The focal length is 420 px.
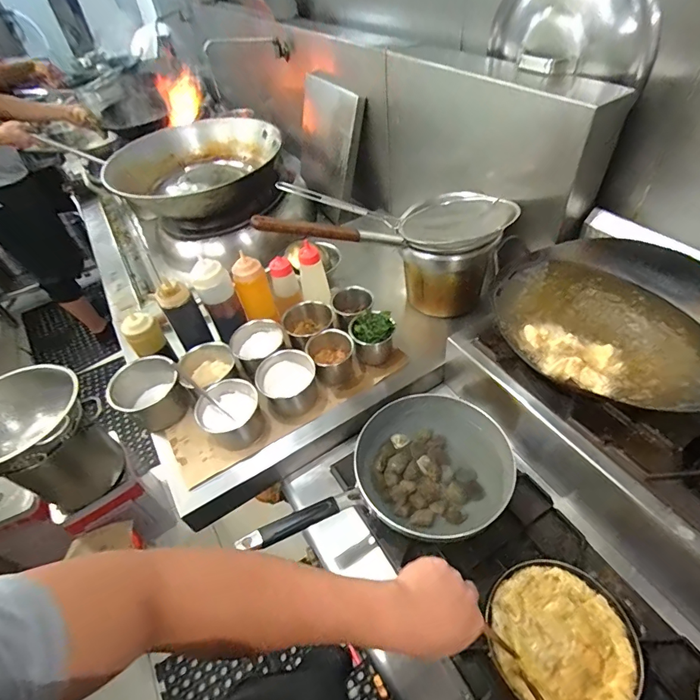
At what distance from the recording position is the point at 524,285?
81.8 centimetres

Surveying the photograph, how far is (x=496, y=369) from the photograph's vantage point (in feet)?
2.666

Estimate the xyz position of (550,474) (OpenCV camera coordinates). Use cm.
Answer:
(38.8, 24.0, 80.9)

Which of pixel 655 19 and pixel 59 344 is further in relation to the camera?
pixel 59 344

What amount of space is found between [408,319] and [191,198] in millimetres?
648

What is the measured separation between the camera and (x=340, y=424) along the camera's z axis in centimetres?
84.3

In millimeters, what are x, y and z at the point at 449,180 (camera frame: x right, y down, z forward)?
(362, -619, 1527)

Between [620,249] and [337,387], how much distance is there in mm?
617

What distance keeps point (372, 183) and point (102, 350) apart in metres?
1.518

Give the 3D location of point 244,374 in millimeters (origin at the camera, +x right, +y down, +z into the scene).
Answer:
(-216, 51, 858)

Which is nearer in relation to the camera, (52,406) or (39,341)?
(52,406)

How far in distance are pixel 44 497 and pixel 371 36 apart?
1795mm

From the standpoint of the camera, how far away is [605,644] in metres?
0.586

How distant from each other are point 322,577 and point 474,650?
0.412 meters

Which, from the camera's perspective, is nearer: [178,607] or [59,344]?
[178,607]

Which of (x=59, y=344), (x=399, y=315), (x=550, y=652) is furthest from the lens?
(x=59, y=344)

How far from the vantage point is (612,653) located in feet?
1.888

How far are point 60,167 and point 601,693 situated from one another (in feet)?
7.024

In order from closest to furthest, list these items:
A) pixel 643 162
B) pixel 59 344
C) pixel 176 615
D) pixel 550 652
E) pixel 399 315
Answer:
1. pixel 176 615
2. pixel 550 652
3. pixel 643 162
4. pixel 399 315
5. pixel 59 344

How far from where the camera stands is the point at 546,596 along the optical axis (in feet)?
2.077

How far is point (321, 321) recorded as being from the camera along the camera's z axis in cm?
99.2

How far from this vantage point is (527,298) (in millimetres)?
787

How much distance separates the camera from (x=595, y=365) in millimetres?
671
